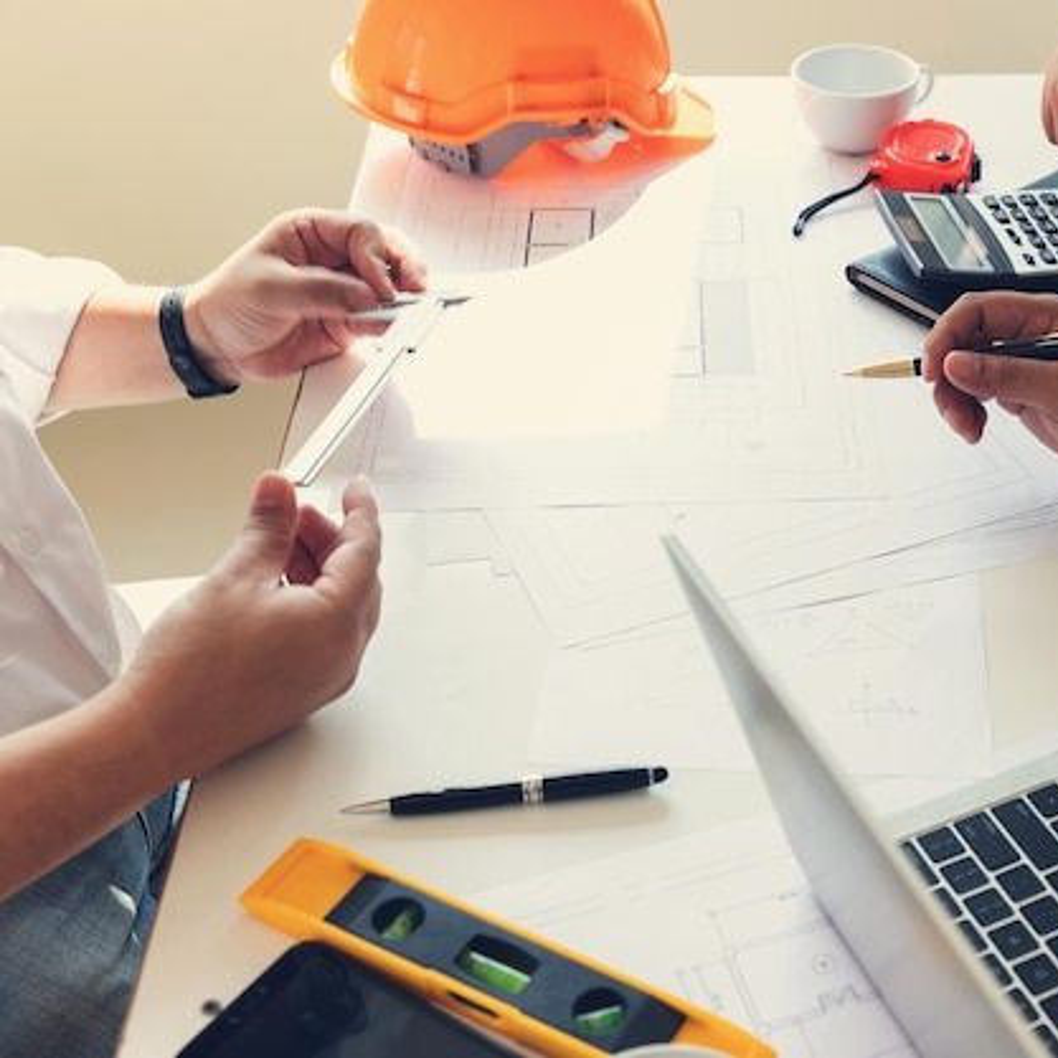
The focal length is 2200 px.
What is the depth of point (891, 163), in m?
1.398
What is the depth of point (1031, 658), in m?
1.086
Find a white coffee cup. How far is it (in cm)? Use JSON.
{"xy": [856, 92], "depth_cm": 145.5}
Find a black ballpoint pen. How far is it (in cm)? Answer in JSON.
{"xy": [516, 792], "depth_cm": 101.2}
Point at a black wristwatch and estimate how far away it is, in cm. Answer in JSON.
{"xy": [183, 348], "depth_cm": 126.6}
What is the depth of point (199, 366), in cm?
127.5
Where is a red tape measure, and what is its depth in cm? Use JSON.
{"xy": [914, 163], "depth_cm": 139.4}
